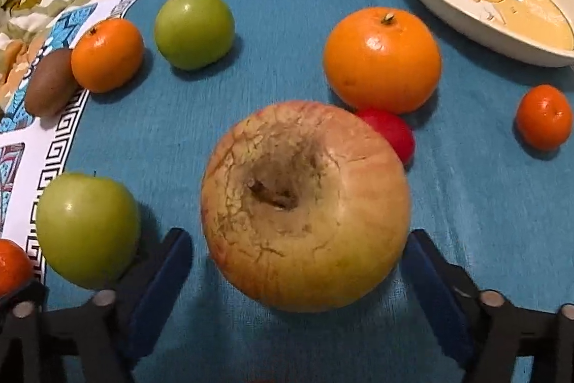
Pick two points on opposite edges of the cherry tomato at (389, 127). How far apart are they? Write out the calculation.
Actual size ≈ 2.9 cm
Opposite edges: (370, 107), (413, 153)
Size in pixels = √((413 - 370)² + (153 - 107)²) = 63 px
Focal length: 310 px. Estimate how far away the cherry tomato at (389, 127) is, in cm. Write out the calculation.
Distance = focal length · actual size / size in pixels = 310 · 2.9 / 63 = 14.3 cm
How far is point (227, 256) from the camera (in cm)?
8.8
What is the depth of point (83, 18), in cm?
27.2
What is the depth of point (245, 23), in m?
0.218
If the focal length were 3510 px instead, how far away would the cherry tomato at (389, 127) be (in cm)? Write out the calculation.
Distance = focal length · actual size / size in pixels = 3510 · 2.9 / 63 = 161.6 cm
